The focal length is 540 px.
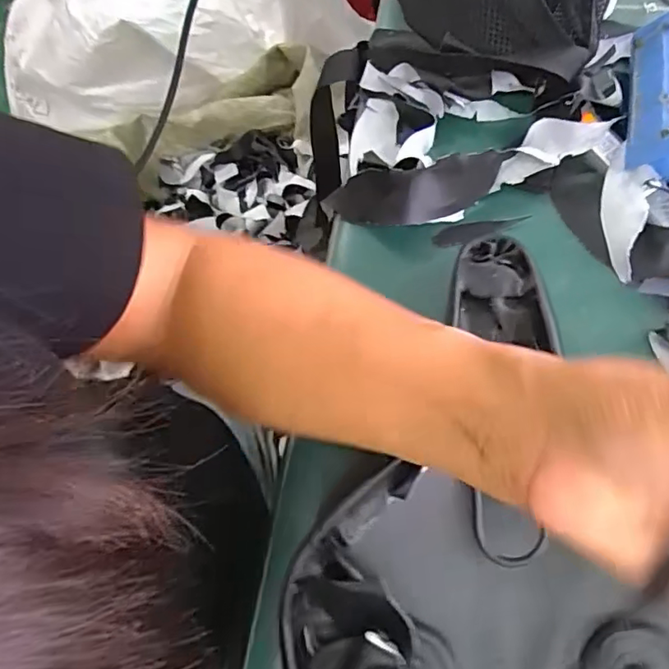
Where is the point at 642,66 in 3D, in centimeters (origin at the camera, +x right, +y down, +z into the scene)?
(20.9, -18.1, 31.5)

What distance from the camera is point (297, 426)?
258 mm

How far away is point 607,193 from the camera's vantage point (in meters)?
0.317

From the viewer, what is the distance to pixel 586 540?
7.07 inches

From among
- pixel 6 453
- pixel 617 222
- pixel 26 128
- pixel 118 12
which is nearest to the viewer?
pixel 6 453

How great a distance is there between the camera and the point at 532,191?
33.6cm

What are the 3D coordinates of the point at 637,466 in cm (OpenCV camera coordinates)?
(9.2, 4.0, 16.2)

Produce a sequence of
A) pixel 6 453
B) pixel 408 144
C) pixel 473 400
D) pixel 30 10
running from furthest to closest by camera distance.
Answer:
1. pixel 30 10
2. pixel 408 144
3. pixel 473 400
4. pixel 6 453

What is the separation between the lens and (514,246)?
29.4cm

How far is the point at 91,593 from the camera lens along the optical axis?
0.557 ft

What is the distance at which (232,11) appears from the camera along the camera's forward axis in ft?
2.634

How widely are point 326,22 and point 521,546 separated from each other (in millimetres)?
897

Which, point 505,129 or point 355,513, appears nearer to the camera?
point 355,513

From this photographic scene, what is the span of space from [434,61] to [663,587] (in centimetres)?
33.1

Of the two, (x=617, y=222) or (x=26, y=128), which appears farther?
(x=617, y=222)

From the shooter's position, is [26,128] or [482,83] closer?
[26,128]

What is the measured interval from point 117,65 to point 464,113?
0.815 meters

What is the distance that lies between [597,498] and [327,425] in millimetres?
113

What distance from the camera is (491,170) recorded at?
327 millimetres

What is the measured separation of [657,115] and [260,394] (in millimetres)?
279

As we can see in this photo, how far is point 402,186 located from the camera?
33.5cm

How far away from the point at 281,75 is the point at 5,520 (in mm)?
799

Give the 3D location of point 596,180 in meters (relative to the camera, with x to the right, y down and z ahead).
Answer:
(0.177, -0.102, 0.332)
